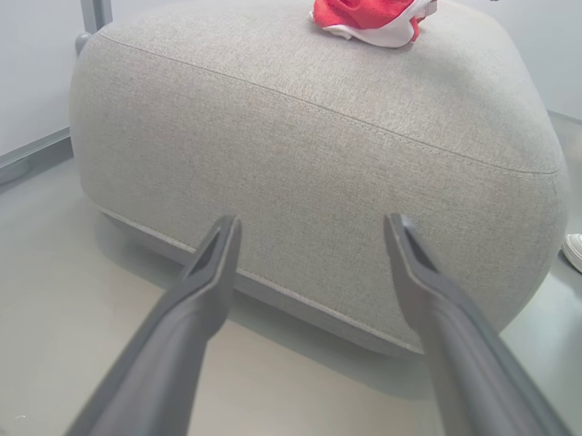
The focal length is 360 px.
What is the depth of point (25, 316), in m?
0.432
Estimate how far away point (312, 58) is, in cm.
34.2
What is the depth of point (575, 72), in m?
1.147
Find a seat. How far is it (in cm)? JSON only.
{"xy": [318, 132], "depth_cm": 30.7}
